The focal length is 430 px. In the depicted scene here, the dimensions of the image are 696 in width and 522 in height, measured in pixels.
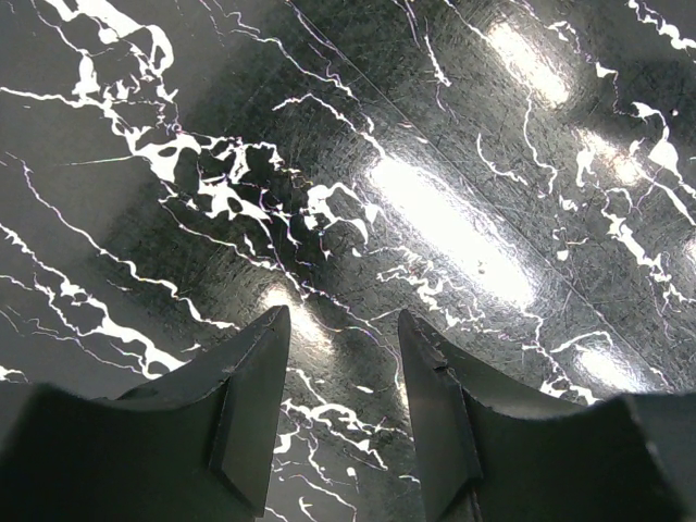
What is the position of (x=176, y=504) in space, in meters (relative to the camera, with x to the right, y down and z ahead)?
(-0.025, 0.035, 0.061)

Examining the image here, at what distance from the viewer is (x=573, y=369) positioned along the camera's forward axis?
10.66 inches

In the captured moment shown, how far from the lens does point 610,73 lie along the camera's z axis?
0.23 meters

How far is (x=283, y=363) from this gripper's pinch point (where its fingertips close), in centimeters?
2.6

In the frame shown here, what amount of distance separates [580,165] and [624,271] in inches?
2.89

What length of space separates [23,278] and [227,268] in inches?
4.32

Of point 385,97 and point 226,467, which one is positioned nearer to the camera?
point 226,467

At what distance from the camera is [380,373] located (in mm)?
259

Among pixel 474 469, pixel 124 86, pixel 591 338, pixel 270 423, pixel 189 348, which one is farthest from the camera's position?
pixel 591 338

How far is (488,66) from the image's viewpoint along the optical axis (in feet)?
0.73

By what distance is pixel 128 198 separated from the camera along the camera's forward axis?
22.3 cm

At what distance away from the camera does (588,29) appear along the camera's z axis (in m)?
0.22

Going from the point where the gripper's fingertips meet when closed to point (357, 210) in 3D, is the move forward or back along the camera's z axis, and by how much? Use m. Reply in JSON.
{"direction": "forward", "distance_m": 0.086}

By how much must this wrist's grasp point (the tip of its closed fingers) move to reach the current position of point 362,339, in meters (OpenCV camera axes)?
(0.010, 0.025, 0.104)

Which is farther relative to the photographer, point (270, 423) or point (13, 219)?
point (13, 219)

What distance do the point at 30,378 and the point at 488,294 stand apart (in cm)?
27.1

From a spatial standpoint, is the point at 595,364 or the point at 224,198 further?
the point at 595,364

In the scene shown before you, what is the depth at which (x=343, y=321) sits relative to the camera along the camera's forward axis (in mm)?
249

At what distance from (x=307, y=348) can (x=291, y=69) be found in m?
0.15

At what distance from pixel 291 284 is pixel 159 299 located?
0.245ft

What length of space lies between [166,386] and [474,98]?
21.2cm

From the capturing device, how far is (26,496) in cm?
3.3

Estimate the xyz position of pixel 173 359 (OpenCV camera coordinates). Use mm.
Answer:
(-102, 55, 246)

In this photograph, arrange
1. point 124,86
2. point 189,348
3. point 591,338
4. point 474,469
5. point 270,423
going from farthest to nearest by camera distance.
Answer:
point 591,338 > point 189,348 > point 124,86 > point 270,423 > point 474,469

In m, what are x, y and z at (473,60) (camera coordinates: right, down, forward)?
(0.066, -0.108, 0.222)

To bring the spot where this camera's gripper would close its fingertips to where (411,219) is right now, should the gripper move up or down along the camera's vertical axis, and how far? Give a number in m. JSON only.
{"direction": "up", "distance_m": 0.045}

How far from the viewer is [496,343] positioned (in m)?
0.26
